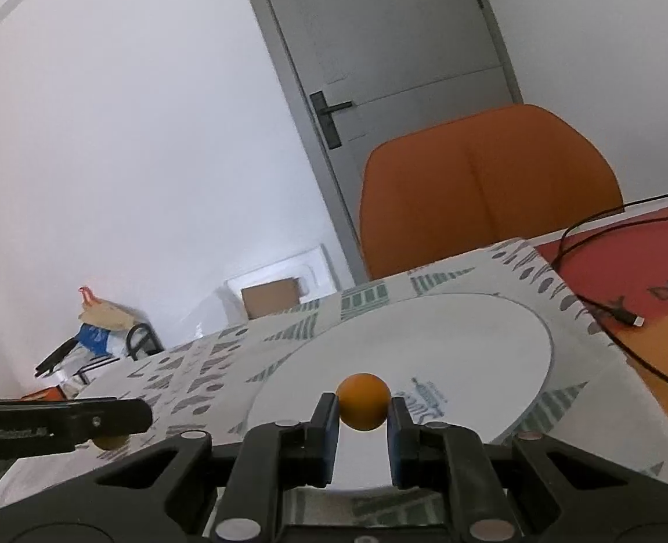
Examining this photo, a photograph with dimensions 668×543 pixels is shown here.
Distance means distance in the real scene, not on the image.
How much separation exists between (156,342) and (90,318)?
14.13 inches

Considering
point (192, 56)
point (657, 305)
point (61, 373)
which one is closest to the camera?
point (657, 305)

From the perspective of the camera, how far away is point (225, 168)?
1754 millimetres

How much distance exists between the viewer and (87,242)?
75.03 inches

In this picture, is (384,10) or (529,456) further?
(384,10)

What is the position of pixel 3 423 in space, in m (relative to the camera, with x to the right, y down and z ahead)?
(-0.127, 0.054, 0.122)

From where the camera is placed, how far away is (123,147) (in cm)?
175.6

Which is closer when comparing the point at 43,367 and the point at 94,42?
the point at 94,42

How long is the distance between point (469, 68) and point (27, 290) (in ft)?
8.151

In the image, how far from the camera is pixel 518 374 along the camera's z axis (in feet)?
0.803

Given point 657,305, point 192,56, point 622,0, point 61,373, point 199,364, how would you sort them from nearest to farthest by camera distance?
point 657,305, point 199,364, point 622,0, point 192,56, point 61,373

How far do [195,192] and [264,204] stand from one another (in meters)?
0.317

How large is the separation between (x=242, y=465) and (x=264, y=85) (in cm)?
177.0

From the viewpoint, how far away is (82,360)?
189.1cm

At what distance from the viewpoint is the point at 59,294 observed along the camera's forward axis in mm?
2003

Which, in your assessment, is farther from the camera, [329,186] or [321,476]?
[329,186]

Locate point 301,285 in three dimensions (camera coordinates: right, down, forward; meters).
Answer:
(-0.138, 0.058, 1.844)

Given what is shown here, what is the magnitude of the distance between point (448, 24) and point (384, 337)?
5.231 feet

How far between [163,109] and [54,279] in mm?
1085

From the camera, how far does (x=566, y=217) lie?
0.699 m

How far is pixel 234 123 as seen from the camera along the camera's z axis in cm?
169.2

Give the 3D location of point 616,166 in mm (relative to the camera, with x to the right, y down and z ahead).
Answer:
(794, -316, 1021)

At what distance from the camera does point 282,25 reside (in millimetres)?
1544
